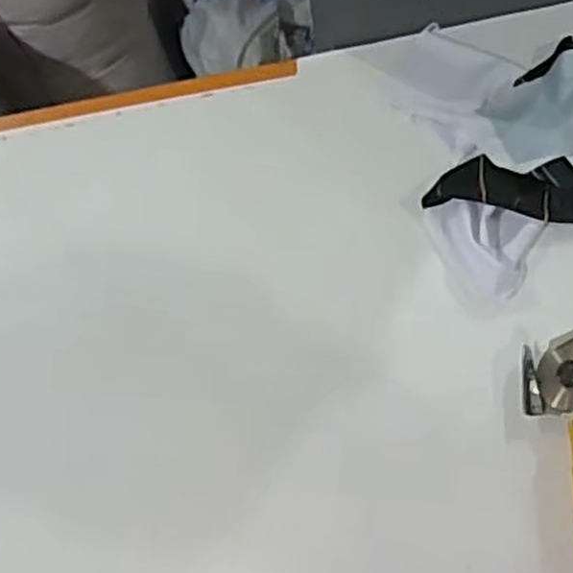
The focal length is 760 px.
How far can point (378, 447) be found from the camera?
693mm

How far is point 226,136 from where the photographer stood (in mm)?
836

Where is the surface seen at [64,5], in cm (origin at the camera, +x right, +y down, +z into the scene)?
(-35.8, -45.7, 135.8)

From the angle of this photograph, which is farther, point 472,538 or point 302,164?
point 302,164

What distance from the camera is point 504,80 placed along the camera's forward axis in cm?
80.2

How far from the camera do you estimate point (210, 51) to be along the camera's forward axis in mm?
1567

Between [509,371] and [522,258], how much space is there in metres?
0.119

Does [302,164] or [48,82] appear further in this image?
[48,82]

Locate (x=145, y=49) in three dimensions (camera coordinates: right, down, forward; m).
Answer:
(-0.251, -0.428, 1.482)

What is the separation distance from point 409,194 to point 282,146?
146 mm

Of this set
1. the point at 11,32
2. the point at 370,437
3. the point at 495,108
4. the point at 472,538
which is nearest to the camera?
the point at 472,538

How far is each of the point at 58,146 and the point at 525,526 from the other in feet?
2.004

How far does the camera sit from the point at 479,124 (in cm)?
78.4

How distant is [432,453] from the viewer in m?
0.679

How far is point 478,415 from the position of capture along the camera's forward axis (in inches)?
26.59

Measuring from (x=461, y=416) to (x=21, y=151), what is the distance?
1.757 ft

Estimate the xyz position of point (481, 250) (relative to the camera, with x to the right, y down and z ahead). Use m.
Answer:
(0.188, -0.035, 0.724)

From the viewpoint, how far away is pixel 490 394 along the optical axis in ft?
2.220

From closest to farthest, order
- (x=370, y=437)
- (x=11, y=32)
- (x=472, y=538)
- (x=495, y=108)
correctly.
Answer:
1. (x=472, y=538)
2. (x=370, y=437)
3. (x=495, y=108)
4. (x=11, y=32)

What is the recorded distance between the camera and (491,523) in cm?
63.3

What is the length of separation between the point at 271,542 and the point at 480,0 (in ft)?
1.987

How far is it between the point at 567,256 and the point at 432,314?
0.146 m

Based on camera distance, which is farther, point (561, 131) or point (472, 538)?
point (561, 131)
